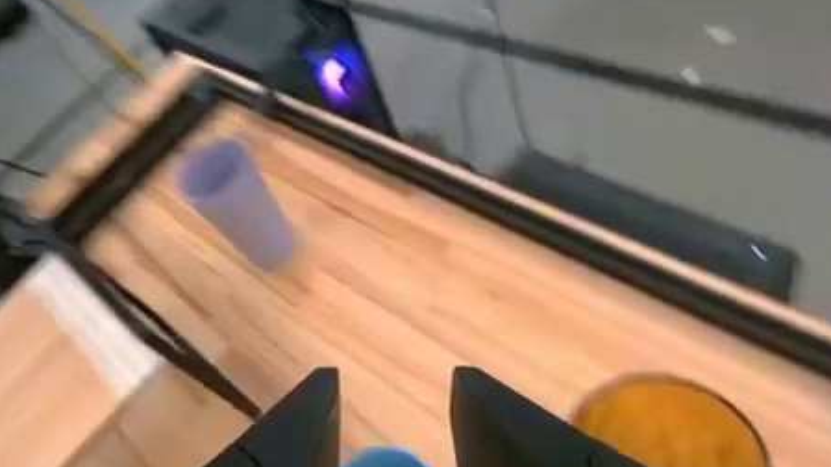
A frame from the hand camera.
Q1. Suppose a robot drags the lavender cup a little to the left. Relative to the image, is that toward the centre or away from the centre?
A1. away from the centre

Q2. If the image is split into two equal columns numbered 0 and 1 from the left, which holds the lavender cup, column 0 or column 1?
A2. column 0

